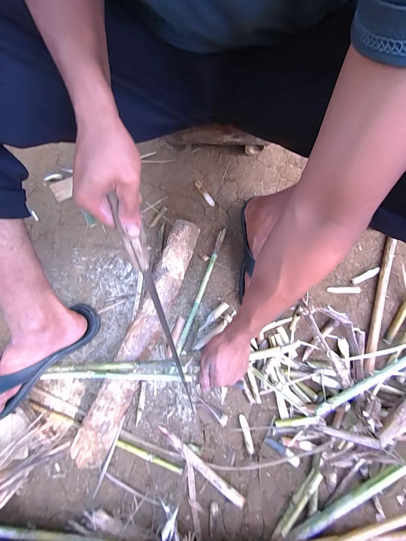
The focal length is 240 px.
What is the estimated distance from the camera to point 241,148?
61.0 cm

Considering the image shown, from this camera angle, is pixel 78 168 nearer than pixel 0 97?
Yes

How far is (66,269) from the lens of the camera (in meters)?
0.563

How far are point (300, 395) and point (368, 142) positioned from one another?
469 millimetres

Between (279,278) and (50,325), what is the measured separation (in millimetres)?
413

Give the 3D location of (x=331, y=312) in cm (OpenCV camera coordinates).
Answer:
(25.9, 8.5, 48.2)

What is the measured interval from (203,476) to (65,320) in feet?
1.305

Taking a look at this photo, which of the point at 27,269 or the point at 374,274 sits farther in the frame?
the point at 374,274

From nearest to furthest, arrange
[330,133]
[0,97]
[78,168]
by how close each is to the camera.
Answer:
[330,133], [78,168], [0,97]

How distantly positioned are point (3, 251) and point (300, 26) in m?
0.463

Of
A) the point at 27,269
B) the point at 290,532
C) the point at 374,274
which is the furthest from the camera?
the point at 374,274

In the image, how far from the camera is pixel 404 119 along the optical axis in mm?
150

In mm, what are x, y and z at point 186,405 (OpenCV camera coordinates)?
(-33, 278, 492)

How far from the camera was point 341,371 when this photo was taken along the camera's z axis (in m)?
0.449

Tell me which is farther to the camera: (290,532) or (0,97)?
(290,532)

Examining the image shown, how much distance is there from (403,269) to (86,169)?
25.73 inches

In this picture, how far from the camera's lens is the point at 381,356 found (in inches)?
19.48

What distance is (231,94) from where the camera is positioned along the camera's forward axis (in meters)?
0.358

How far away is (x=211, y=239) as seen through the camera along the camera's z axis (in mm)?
574

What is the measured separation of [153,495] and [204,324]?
33.2 centimetres

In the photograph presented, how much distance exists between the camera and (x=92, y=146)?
0.229 m

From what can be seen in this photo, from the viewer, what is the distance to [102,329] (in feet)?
1.742

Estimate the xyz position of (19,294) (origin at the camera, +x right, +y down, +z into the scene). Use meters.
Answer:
(-0.300, 0.039, 0.392)
